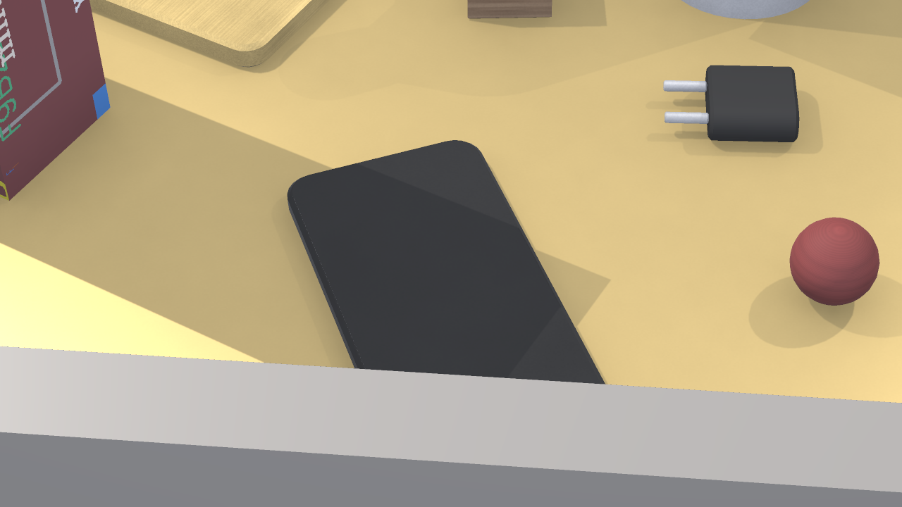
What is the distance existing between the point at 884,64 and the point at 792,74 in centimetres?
5.1

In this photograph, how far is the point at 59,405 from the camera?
1.102 ft

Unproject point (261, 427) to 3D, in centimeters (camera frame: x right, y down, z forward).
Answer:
(-3.3, 3.1, 33.1)

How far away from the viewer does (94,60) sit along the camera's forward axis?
0.731 meters

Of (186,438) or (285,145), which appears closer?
(186,438)

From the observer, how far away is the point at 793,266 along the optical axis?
2.165 ft

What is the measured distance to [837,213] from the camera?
0.703 meters

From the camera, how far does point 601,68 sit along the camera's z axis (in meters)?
0.765

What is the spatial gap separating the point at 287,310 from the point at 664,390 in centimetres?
35.1

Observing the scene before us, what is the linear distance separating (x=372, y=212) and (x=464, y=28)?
0.124 meters

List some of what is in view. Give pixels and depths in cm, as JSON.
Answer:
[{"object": "plug", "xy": [743, 103], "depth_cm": 72.5}, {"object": "phone", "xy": [434, 270], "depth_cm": 67.5}]

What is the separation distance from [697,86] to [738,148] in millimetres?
32

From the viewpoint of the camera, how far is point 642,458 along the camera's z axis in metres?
0.325

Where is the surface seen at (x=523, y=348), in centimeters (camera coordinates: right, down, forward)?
(2.5, 3.3, 64.7)

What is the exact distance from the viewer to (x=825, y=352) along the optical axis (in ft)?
2.147

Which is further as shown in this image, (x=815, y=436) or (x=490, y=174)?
(x=490, y=174)

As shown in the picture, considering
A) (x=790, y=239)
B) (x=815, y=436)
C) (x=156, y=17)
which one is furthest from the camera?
(x=156, y=17)

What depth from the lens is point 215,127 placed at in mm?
744
